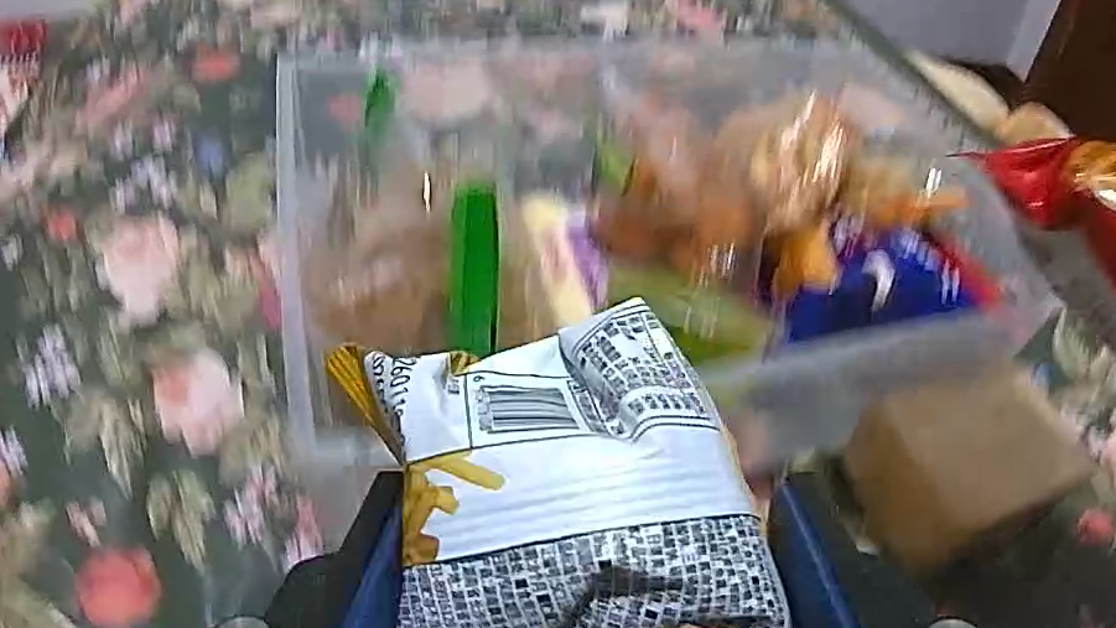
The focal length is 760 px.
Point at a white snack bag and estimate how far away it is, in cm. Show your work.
Position in the image: (564, 435)
Edges: (401, 528), (741, 470)
Apparent size = √((741 - 401)² + (528 - 470)²) = 345 px
Physical size ≈ 4.9 cm
Distance = focal length · physical size / apparent size = 760 · 4.9 / 345 = 10.8 cm
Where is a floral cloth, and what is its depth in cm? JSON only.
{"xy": [20, 435], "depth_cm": 19.8}
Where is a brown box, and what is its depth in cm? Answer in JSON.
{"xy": [959, 472], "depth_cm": 21.3}
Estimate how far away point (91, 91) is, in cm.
37.9
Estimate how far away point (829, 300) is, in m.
0.255
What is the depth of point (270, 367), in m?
0.246
